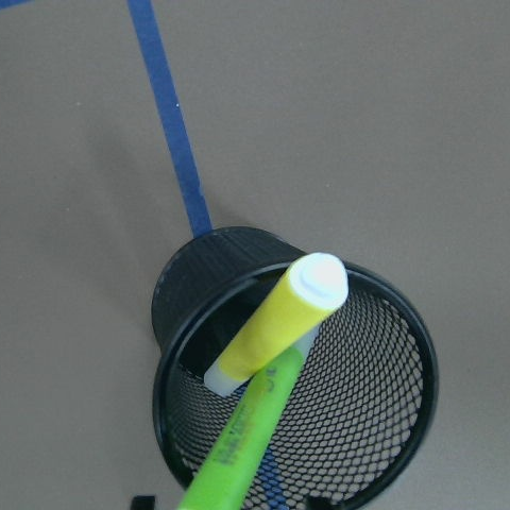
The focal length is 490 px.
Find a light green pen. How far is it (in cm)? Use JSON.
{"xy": [222, 482], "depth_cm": 11.8}
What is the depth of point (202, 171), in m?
0.229
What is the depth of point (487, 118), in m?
0.239
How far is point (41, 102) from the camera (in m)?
0.215
